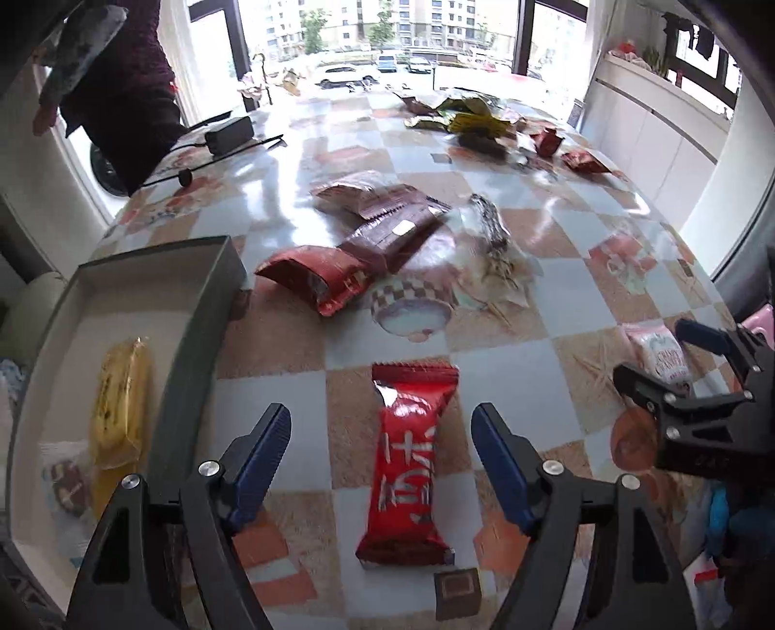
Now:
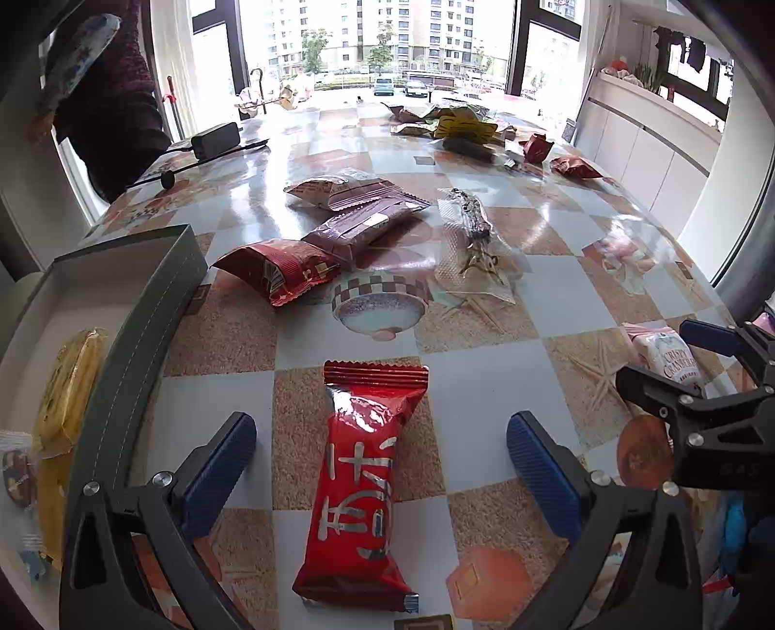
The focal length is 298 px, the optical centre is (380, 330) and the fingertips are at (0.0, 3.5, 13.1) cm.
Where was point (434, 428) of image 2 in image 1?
[463, 417]
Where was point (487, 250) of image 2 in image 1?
[504, 258]
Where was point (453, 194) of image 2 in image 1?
[472, 199]
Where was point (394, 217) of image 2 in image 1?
[419, 224]
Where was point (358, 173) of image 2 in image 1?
[383, 177]
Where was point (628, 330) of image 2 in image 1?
[627, 330]
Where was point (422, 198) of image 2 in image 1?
[443, 202]
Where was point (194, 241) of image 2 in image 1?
[233, 250]
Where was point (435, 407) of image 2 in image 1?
[463, 399]
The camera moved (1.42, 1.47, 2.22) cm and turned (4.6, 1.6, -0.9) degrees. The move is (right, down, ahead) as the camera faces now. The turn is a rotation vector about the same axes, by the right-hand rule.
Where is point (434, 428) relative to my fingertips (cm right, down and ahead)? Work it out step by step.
Same point in image 1: (463, 417)
Lens distortion: too large to triangulate
Estimated depth ~ 11.2 cm
Right of the camera ~ 2.1 cm
Down from the camera ~ 3.9 cm
Offset = (right, down, depth) - fingertips = (2.1, 3.9, 11.2) - (0.0, 3.5, 13.1) = (2.1, 0.4, -1.9) cm
Between the fingers? maybe
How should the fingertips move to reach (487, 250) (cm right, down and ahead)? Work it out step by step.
Same point in image 1: (504, 258)
Lens distortion: small
With the camera's turn undone = (504, 258) rotated by (-4.6, -1.6, 0.9) degrees = (493, 285)
Shift in y = 285 - 250 = 35 px
Pixels from centre = 285 - 330 = -45 px
Depth = (focal length * move down - pixels from centre * move ahead) / shift = (298 * 1.47 - (-45) * 2.22) / 35 = (438.06 - (-99.9)) / 35 = 537.96 / 35 = 15.4 cm
Right of the camera ~ 5.9 cm
Down from the camera ~ -4.5 cm
Offset = (right, down, depth) - fingertips = (5.9, -4.5, 15.4) - (0.0, 3.5, 13.1) = (5.9, -8.0, 2.3) cm
Between the fingers? no
